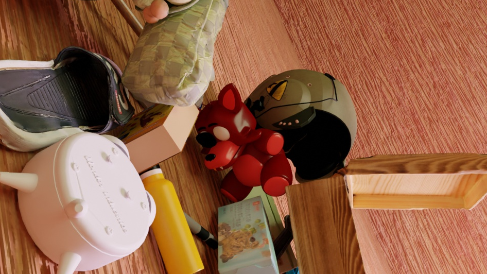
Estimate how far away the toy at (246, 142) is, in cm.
78.6
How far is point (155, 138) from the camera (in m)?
0.587
